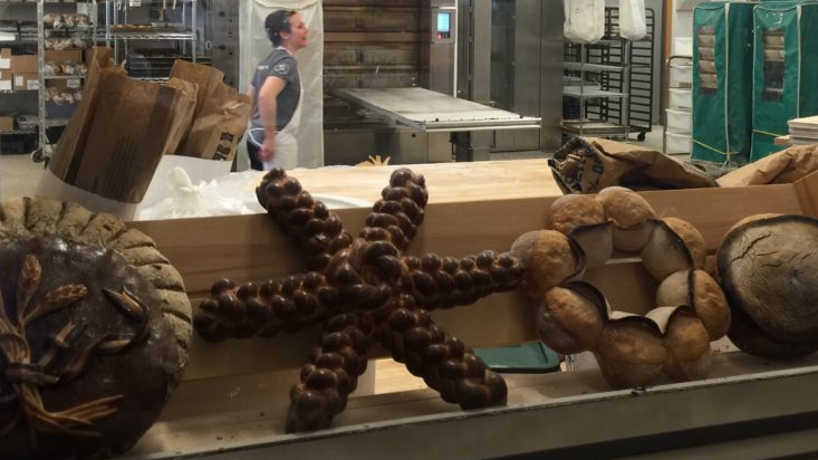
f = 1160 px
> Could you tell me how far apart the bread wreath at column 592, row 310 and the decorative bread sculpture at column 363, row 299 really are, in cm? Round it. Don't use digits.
Thirty-three centimetres
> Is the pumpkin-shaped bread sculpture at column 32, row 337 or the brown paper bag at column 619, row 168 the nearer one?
The pumpkin-shaped bread sculpture
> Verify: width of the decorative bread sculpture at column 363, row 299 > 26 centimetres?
Yep
